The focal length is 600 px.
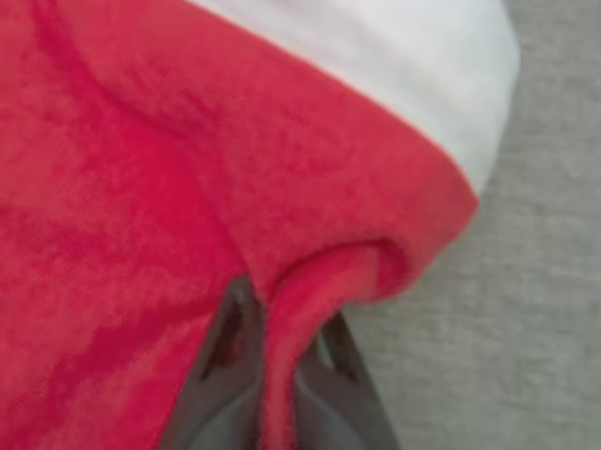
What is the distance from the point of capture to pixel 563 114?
126mm

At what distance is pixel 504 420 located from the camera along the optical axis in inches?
4.13

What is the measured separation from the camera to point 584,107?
0.127 meters

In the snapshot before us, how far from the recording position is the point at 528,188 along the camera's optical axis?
12.0 centimetres

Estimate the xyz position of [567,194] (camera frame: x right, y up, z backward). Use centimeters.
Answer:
(5.3, 0.6, -12.0)

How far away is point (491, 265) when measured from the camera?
0.115 meters

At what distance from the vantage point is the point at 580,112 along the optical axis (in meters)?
0.127

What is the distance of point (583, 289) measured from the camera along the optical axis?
0.371 ft

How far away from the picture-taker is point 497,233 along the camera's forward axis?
4.62 inches

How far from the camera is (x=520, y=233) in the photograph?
11.7cm
